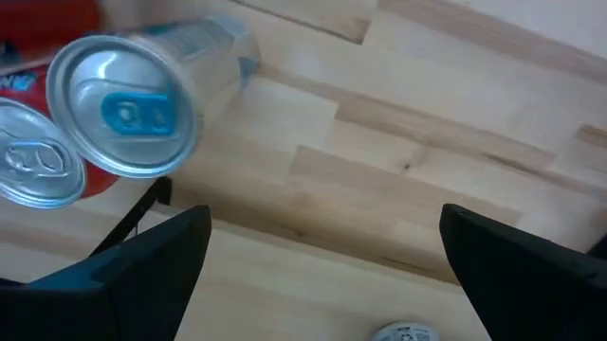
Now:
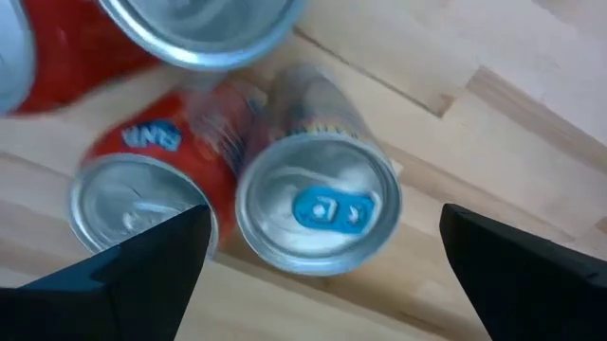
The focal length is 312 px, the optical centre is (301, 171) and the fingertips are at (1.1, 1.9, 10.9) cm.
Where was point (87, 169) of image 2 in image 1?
out of view
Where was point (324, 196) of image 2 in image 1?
[125, 101]
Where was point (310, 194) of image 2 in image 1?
[112, 101]
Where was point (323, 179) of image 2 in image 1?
[119, 86]
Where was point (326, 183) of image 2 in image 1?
[123, 89]
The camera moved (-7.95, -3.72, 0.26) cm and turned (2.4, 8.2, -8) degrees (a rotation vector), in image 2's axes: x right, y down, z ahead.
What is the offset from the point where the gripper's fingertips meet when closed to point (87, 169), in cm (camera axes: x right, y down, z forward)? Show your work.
In image 1: out of view, so can't triangulate
Estimated depth ~ 10.2 cm
Right of the camera = (x - centre x) * depth / focal length = (87 - 301) * 10.2 / 312 = -7.0 cm
Down from the camera = (y - centre y) * depth / focal length = (169 - 171) * 10.2 / 312 = -0.1 cm
From the fingertips = (right, down, depth) - fingertips = (-7.0, -0.1, 10.2) - (1.1, 1.9, 10.9) = (-8.1, -2.0, -0.7) cm
Would the fingertips close on that exact spot? no
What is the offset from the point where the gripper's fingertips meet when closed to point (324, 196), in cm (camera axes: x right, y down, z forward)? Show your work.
In image 1: (125, 101)
Lens distortion: small
With the camera's turn undone = (125, 101) rotated by (-2.4, -8.2, 8) degrees = (75, 80)
Parallax in x = 75 - 324 = -249 px
Pixels from centre = 75 - 301 = -226 px
Depth = (focal length * move right - pixels from centre * move ahead) / parallax = (312 * (-7.95) - (-226) * 0.26) / (-249) = (-2480.4 - (-58.76)) / (-249) = -2421.64 / (-249) = 9.7 cm
Right of the camera = (x - centre x) * depth / focal length = (324 - 301) * 9.7 / 312 = 0.7 cm
Down from the camera = (y - centre y) * depth / focal length = (196 - 171) * 9.7 / 312 = 0.8 cm
From the fingertips = (right, down, depth) - fingertips = (0.7, 0.8, 9.7) - (1.1, 1.9, 10.9) = (-0.4, -1.1, -1.2) cm
Would the fingertips close on that exact spot? maybe
